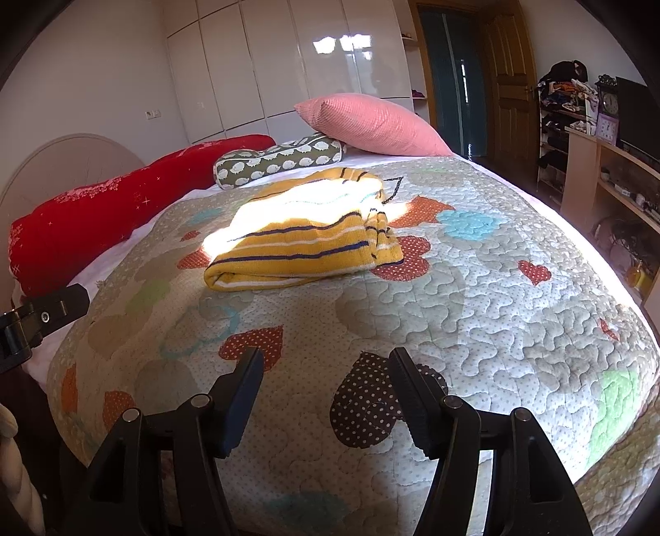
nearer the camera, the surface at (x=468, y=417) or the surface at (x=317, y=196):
the surface at (x=468, y=417)
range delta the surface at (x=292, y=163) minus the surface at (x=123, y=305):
386 mm
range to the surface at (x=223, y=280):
268 mm
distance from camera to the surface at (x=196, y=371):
190 mm
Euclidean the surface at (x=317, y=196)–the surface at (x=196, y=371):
233 mm
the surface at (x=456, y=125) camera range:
2354 mm
